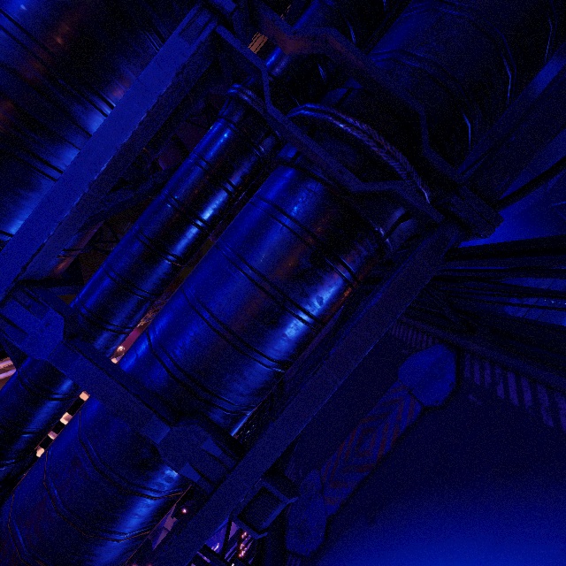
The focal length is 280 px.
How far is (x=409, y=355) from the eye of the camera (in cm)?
401

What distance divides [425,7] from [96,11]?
2.57 meters

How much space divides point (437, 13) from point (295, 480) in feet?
18.4

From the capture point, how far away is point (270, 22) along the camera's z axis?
74.0 inches

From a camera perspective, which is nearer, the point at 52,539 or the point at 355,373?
the point at 52,539

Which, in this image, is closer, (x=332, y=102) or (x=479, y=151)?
(x=332, y=102)

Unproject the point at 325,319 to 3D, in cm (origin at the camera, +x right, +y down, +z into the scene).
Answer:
(37, 33, 251)

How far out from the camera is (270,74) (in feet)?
9.35

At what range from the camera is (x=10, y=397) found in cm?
299

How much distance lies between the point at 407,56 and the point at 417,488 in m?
3.65

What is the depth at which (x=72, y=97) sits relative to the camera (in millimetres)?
2270

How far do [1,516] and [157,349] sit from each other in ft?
7.12

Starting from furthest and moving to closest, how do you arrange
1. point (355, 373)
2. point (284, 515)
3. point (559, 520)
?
point (355, 373), point (284, 515), point (559, 520)

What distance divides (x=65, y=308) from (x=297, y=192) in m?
1.92

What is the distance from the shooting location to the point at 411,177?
2.02 m

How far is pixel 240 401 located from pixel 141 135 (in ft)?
7.08

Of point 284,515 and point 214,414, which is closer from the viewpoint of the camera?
point 214,414

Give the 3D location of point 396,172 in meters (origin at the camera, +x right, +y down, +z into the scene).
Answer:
(0.80, -0.77, 1.98)

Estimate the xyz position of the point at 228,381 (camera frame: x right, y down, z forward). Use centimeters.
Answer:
(-44, 79, 228)

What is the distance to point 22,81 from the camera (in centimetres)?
198

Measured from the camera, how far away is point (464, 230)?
1918 millimetres

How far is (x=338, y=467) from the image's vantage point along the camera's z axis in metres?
3.64

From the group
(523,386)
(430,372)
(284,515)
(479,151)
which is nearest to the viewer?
(523,386)
